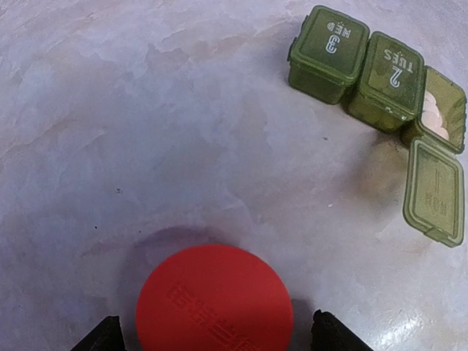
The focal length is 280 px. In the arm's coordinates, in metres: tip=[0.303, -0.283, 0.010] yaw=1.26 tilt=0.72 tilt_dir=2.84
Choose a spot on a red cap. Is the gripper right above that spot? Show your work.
Red cap: pixel (214, 312)
Spot straight below the gripper: (218, 330)
Offset right in the picture ≈ -0.001 m
Offset up in the picture ≈ 0.009 m
Picture right, in the arm's axes = (cos(yaw), sin(yaw)) = (cos(1.26), sin(1.26)) = (0.306, 0.952)
Picture up, in the arm's axes = (-sin(yaw), cos(yaw)) = (-0.952, 0.306)
Move = offset right * picture right + offset up * picture up = -0.001 * (0.306, 0.952) + 0.009 * (-0.952, 0.306) = (-0.009, 0.002) m
New position = tip + move = (0.303, -0.283) + (-0.009, 0.002) = (0.294, -0.281) m
Distance to move = sqrt((-0.009)^2 + 0.002^2) = 0.009 m
Lined up (within 0.02 m)? 0.009 < 0.02, so yes
